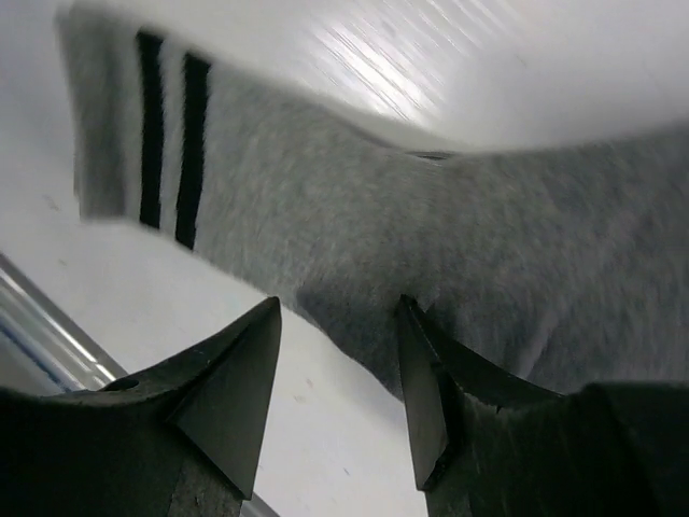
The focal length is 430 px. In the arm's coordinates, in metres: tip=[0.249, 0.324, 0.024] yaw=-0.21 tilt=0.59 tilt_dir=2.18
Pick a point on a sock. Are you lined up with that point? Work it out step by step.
Sock: pixel (544, 255)
Where the gripper would land: (348, 297)
Error right in the picture ≈ 0.061 m
Error up in the picture ≈ 0.031 m
Picture right, in the arm's axes = (cos(yaw), sin(yaw)) = (cos(-0.21), sin(-0.21)) = (0.978, -0.208)
Picture up, in the arm's axes = (-sin(yaw), cos(yaw)) = (0.208, 0.978)
Move = error right · picture right + error up · picture up = 0.061 · (0.978, -0.208) + 0.031 · (0.208, 0.978) = (0.066, 0.018) m
Target = tip + move = (0.249, 0.324) + (0.066, 0.018) = (0.315, 0.342) m
Length of the move = √(0.066² + 0.018²) = 0.068 m
Lined up (within 0.02 m)? 0.068 ≥ 0.02, so no
